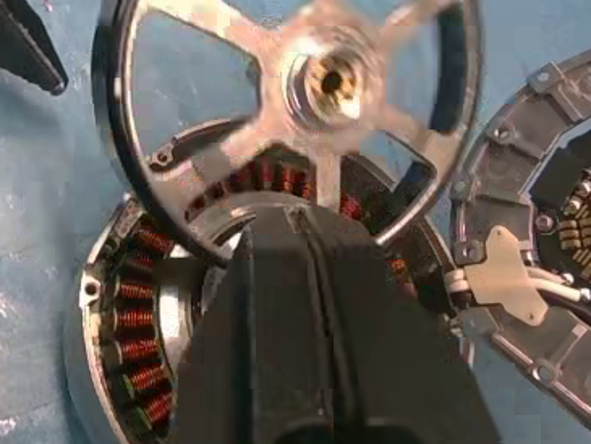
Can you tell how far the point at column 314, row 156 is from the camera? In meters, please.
roughly 0.126 m
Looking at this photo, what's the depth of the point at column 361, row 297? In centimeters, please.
roughly 7.5 cm
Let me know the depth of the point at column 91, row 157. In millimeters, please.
roughly 167 mm
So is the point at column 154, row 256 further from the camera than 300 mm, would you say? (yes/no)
no
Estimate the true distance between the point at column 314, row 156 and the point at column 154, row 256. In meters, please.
roughly 0.040 m
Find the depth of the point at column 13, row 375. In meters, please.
roughly 0.140 m
